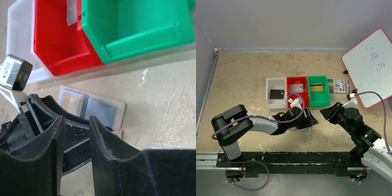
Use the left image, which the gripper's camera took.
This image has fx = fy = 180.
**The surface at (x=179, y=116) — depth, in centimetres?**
The surface at (x=179, y=116) lies at roughly 23.2 centimetres from the camera.

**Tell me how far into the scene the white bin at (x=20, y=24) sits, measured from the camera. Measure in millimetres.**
In camera coordinates, the white bin at (x=20, y=24) has a depth of 408 millimetres.

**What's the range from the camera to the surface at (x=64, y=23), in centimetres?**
The estimated depth of the surface at (x=64, y=23) from the camera is 35.6 centimetres.

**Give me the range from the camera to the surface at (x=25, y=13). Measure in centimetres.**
Relative to the camera, the surface at (x=25, y=13) sits at a depth of 39.5 centimetres.

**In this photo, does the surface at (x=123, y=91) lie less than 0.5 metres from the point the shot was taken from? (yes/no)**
Yes

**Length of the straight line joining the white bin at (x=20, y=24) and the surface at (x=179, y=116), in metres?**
Measured in 3D, the distance from the white bin at (x=20, y=24) to the surface at (x=179, y=116) is 0.390 metres.

